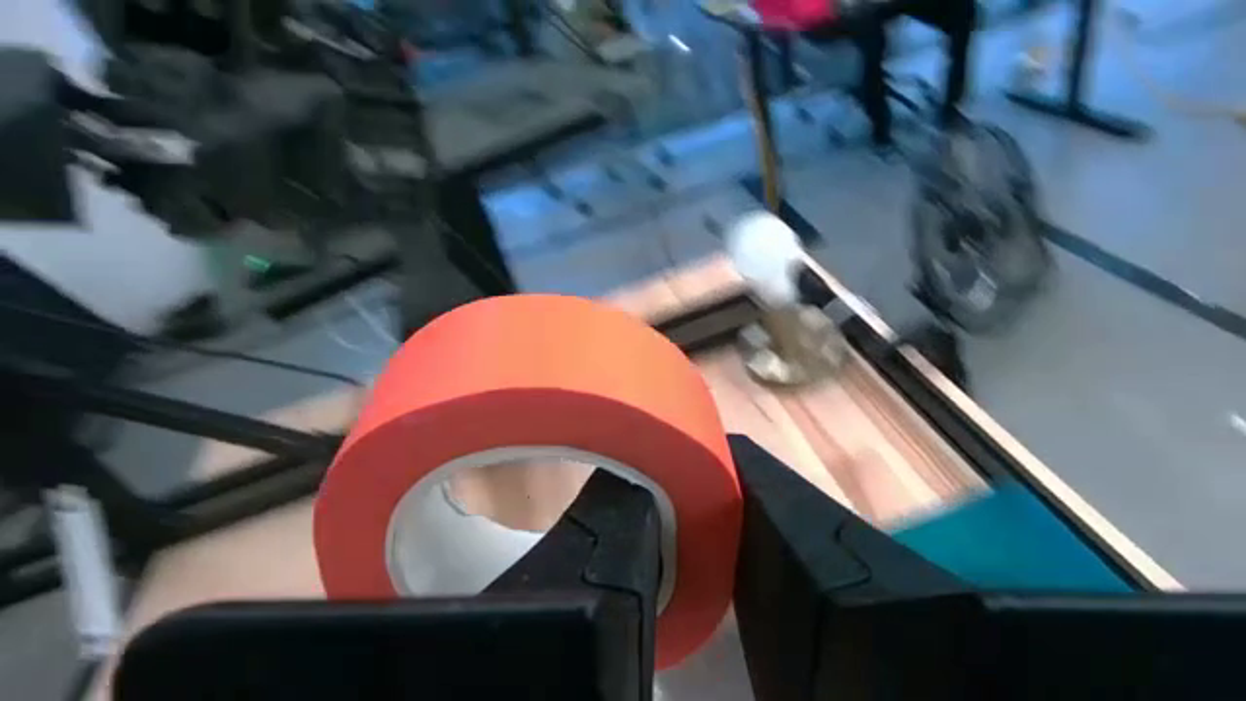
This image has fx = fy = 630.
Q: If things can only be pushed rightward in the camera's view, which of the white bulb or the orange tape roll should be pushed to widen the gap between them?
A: The white bulb
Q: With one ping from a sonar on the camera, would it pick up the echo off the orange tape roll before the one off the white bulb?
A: Yes
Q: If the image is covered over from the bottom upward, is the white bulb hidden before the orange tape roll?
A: No
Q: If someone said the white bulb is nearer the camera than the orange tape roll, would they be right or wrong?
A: Wrong
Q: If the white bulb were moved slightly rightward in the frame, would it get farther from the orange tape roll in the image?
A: Yes
